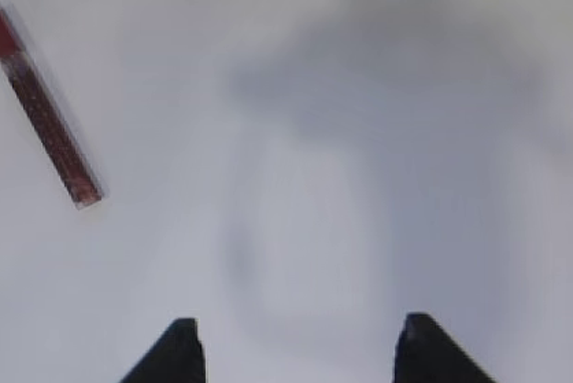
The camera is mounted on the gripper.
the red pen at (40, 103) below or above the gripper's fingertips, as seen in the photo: above
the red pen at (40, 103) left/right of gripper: left
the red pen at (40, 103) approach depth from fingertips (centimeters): 27.3
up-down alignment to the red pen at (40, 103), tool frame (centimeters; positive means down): 3.9
